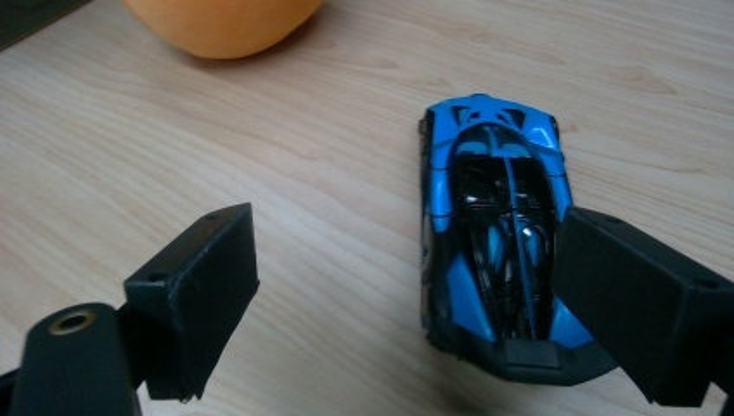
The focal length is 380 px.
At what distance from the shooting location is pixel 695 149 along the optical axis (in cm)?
20.7

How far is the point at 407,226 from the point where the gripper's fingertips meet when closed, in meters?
0.072

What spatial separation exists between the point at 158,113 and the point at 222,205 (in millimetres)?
87

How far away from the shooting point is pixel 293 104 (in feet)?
0.761

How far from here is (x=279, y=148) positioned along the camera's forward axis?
0.212 metres

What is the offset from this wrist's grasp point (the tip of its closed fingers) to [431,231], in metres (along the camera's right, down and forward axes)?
(0.018, 0.003, 0.043)

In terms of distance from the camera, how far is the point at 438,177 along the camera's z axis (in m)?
0.167

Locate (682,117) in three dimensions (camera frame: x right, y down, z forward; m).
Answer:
(0.188, -0.054, 0.222)

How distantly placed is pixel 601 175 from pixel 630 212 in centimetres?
2.4

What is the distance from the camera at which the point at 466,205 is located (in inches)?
6.07

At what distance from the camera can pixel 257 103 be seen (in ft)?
0.767

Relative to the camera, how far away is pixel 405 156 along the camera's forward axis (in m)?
0.208

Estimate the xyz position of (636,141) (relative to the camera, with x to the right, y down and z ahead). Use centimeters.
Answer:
(15.3, -3.7, 21.2)

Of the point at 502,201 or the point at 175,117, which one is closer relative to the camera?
the point at 502,201

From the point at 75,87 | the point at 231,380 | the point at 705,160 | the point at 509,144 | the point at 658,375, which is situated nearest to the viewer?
the point at 658,375

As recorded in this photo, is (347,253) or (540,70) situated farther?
(540,70)

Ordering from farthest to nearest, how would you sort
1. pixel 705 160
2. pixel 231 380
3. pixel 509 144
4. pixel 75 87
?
pixel 75 87 > pixel 705 160 > pixel 509 144 > pixel 231 380

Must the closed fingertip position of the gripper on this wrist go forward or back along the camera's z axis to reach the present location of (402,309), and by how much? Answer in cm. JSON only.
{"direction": "forward", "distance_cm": 4.8}

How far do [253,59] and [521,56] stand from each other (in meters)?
0.184

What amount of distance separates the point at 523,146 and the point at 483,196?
0.129ft

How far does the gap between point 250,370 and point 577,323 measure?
120mm

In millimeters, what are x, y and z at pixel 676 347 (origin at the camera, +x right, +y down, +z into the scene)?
(52, 24, 63)

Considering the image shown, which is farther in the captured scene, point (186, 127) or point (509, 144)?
point (186, 127)

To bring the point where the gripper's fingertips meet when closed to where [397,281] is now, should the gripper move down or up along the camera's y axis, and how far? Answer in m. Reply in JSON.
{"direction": "down", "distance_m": 0.026}

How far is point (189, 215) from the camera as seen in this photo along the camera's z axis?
18.8 cm

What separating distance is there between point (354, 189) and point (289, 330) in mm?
76

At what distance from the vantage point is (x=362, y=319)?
0.158m
